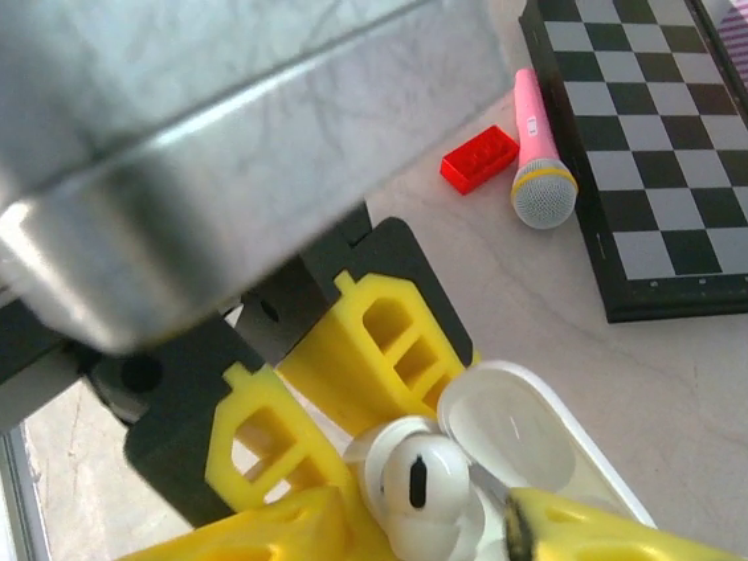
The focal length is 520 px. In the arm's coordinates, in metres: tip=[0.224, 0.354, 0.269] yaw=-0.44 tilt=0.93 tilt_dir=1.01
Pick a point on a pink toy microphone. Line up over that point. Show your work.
Pink toy microphone: pixel (543, 197)
Where the gripper would land: (423, 515)
Error right in the image ≈ 0.132 m
Error up in the image ≈ 0.255 m
Image right, in the arm's axes = (cos(yaw), sin(yaw)) = (cos(-0.44), sin(-0.44)) = (0.905, -0.426)
Image up, in the arm's axes = (-sin(yaw), cos(yaw)) = (0.426, 0.905)
Move = error right × image right + error up × image up = 0.132 × (0.905, -0.426) + 0.255 × (0.426, 0.905) = (0.228, 0.175) m
Goal = tip + move = (0.224, 0.354) + (0.228, 0.175) = (0.452, 0.529) m
Length of the move = √(0.228² + 0.175²) = 0.287 m
Lined up before moving (within 0.02 m)? 0.287 ≥ 0.02, so no
